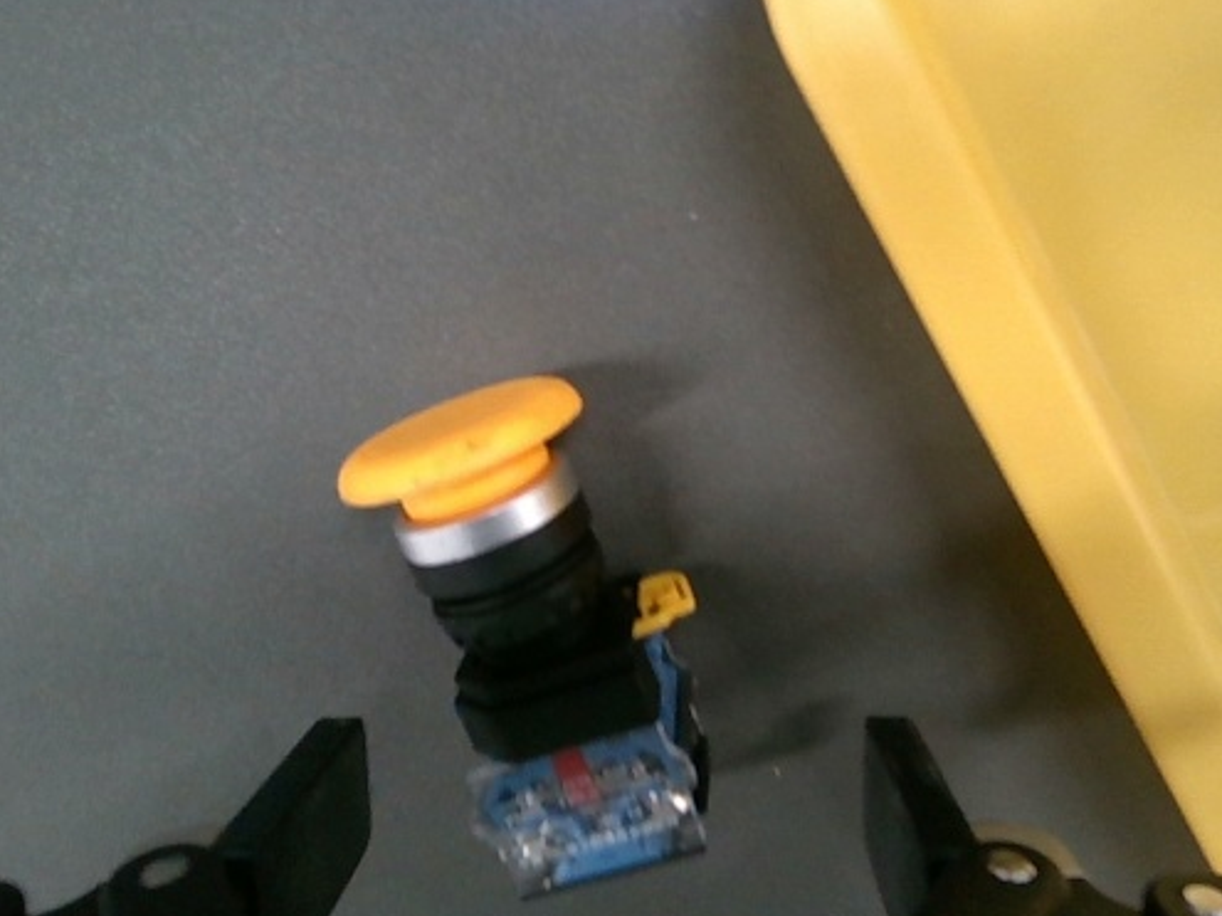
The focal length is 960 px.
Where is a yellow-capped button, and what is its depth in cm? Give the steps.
Position in the image: (472, 450)
Opposite edges: (352, 503), (581, 405)
Size in pixels = sqrt((581 - 352)^2 + (503 - 405)^2) = 249 px
True size: about 3.8 cm
Depth = focal length * true size / size in pixels = 960 * 3.8 / 249 = 14.7 cm
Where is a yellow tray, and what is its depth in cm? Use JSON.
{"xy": [1122, 67], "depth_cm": 14.6}
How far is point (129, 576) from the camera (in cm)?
17.5
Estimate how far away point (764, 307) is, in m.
0.159
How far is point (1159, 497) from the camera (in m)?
0.161
